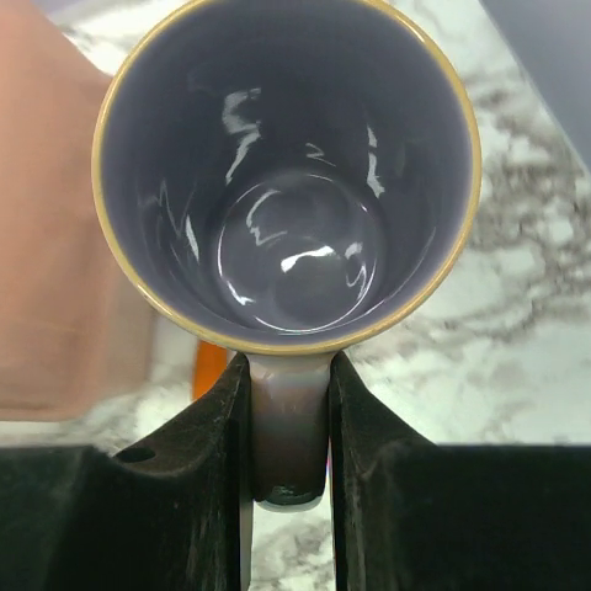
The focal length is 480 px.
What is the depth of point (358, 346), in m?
0.379
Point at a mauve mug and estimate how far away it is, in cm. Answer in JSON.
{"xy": [286, 144], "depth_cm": 15.3}
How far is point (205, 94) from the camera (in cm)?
12.3
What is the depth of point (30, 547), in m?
0.035
